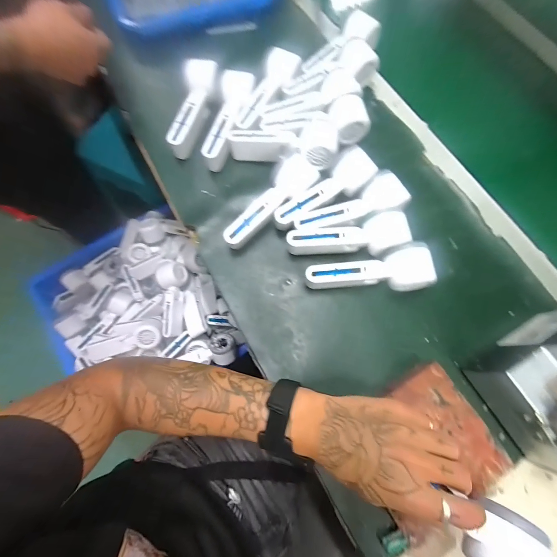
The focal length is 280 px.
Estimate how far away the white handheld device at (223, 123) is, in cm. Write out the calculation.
Endpoints: (240, 71), (212, 172)
Physical size ≈ 16.8 cm
Size in the image = √((240 − 212)² + (172 − 71)²) = 105 px
Distance from the camera = focal length × physical size ÷ size in the image = 280 × 16.8 ÷ 105 = 44.8 cm
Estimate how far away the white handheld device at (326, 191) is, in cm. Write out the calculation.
Endpoints: (281, 230), (368, 155)
Physical size ≈ 16.8 cm
Size in the image = √((368 − 281)² + (230 − 155)²) = 115 px
Distance from the camera = focal length × physical size ÷ size in the image = 280 × 16.8 ÷ 115 = 40.9 cm
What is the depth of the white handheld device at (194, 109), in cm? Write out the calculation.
Endpoints: (204, 59), (179, 159)
Physical size ≈ 16.8 cm
Size in the image = √((204 − 179)² + (159 − 59)²) = 103 px
Distance from the camera = focal length × physical size ÷ size in the image = 280 × 16.8 ÷ 103 = 45.7 cm
